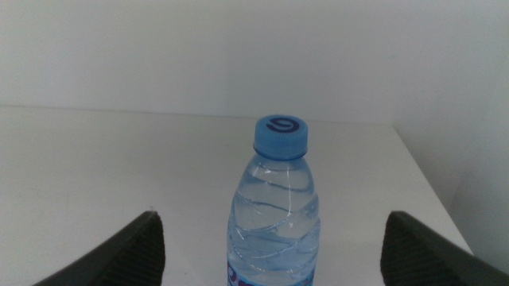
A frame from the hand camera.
**Question:** How far ahead along the tool axis is the bottle located at (274, 214) from the TCP? Use a full sentence.
**Answer:** Along the tool axis, the bottle located at (274, 214) sits beyond the tool tip by 88 millimeters.

**Question:** Could you work out how far sideways the hand needs to shift to line up with the bottle located at (274, 214)? Use a full sentence.
**Answer:** I need to move sideways to line up with the bottle located at (274, 214), and the move is 5 millimeters right.

